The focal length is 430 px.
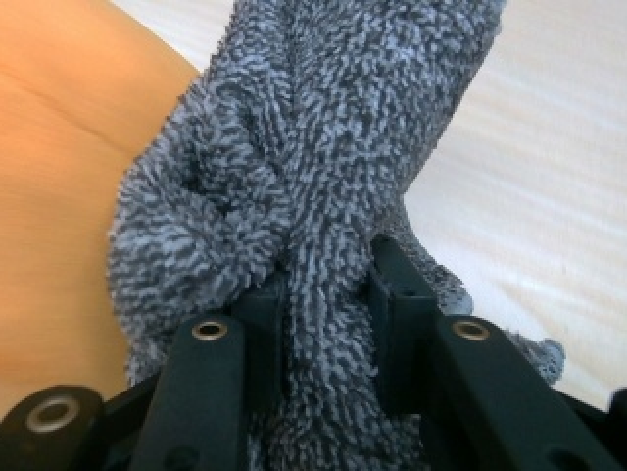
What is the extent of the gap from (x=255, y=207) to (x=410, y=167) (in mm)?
33

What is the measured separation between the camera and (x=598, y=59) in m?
0.237

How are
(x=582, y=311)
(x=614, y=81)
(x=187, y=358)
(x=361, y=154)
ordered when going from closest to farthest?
1. (x=187, y=358)
2. (x=361, y=154)
3. (x=582, y=311)
4. (x=614, y=81)

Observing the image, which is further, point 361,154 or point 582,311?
point 582,311

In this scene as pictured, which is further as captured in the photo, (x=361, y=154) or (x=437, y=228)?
(x=437, y=228)

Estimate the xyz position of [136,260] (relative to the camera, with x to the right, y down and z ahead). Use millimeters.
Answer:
(-35, 5, 82)

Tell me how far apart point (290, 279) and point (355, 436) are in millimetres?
30

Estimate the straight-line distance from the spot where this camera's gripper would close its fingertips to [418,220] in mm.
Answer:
87

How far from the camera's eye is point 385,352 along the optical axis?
0.247ft

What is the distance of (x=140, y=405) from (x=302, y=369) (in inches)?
1.12

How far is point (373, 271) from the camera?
0.273 feet

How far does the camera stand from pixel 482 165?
0.201 m

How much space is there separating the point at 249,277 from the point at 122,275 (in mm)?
27

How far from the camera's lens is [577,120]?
0.716 ft

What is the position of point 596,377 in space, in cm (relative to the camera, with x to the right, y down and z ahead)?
(10.7, 5.4, 17.0)

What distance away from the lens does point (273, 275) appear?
0.271 feet

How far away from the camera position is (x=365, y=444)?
74mm

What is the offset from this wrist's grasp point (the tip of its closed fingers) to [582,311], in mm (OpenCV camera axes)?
(109, 24, 67)

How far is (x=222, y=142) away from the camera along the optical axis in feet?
0.291

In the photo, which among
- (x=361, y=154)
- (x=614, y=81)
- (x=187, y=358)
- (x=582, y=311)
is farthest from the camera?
(x=614, y=81)

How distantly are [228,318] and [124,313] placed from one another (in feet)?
0.088

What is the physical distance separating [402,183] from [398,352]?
3.4 cm

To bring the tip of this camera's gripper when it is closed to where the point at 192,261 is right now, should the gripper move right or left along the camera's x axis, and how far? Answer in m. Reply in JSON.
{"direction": "left", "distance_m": 0.022}

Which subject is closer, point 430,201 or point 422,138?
point 422,138

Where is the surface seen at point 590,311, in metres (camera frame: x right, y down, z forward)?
(0.111, 0.030, 0.180)

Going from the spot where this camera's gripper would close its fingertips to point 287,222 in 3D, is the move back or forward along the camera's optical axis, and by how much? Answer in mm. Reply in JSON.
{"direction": "back", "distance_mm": 28}

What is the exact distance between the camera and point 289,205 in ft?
0.281
